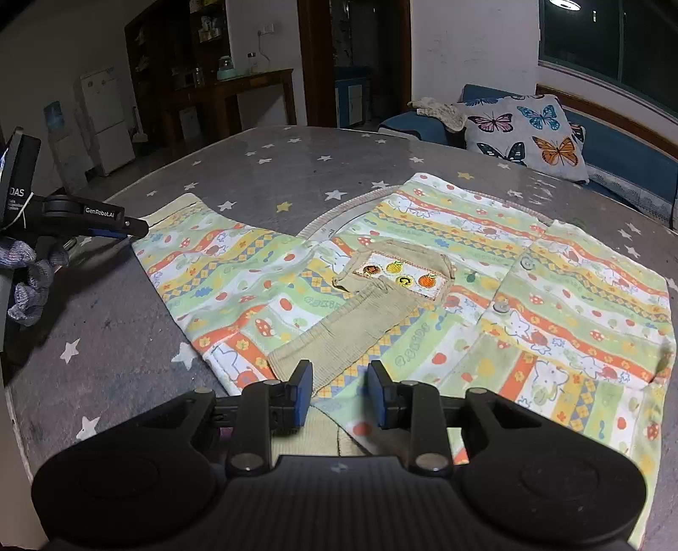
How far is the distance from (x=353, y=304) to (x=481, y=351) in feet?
0.294

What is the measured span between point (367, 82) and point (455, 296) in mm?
3576

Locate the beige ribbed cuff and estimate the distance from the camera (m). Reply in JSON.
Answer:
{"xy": [339, 335], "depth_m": 0.190}

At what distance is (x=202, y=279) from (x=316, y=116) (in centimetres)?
242.3

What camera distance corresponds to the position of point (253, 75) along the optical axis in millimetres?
1758

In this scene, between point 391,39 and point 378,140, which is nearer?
point 378,140

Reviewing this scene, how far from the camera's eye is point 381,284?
0.752 feet

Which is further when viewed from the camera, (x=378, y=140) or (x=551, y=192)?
(x=378, y=140)

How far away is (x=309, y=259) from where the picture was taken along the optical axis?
25.0 cm

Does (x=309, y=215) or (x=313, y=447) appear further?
(x=309, y=215)

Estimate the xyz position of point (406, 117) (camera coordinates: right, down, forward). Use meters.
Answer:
(0.291, -0.761, 1.196)

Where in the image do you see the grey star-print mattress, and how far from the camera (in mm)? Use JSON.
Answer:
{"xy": [262, 169], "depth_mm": 437}

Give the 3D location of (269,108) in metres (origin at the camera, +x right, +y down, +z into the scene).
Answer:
(-0.595, -1.573, 2.310)

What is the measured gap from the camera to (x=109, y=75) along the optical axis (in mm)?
2484

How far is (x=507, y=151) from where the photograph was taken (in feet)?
3.748

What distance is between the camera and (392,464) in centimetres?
5.5

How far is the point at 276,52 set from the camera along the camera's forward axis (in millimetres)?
1937

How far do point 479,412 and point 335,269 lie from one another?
18.1cm

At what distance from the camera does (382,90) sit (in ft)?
10.103
